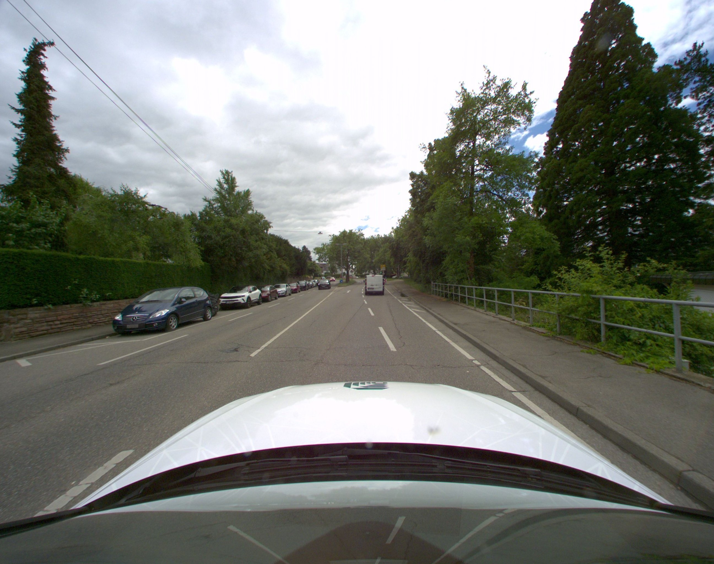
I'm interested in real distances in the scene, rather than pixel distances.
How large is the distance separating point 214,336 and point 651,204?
31.1 metres

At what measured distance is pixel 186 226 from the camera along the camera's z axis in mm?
16553

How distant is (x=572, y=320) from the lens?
6.26m

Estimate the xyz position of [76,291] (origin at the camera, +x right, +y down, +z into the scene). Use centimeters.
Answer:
(-1053, 40, 988)

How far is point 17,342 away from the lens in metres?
7.81

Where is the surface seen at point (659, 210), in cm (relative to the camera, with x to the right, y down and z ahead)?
(2263, -525, 2029)

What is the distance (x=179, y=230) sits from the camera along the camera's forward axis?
16730mm

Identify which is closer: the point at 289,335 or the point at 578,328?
the point at 578,328

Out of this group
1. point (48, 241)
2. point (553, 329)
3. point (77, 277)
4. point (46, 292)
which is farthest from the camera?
point (48, 241)

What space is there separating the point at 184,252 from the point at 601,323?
19608mm

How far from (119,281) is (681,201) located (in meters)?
37.0

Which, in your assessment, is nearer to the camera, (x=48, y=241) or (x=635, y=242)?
(x=48, y=241)

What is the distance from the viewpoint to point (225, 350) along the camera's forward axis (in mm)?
6057

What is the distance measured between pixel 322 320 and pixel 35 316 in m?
9.03

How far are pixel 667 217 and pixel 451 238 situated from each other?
63.6 feet

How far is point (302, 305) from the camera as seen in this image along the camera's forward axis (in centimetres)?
1686

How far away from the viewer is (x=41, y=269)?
8744mm

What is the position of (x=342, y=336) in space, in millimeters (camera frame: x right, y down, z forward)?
(-546, 1524, 7402)

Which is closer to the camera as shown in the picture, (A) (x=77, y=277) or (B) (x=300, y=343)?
(B) (x=300, y=343)

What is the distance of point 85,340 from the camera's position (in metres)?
8.28

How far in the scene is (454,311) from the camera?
11.6m

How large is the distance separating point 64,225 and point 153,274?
146 inches

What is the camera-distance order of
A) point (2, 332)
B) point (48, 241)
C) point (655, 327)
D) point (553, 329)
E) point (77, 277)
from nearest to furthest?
point (655, 327) → point (553, 329) → point (2, 332) → point (77, 277) → point (48, 241)
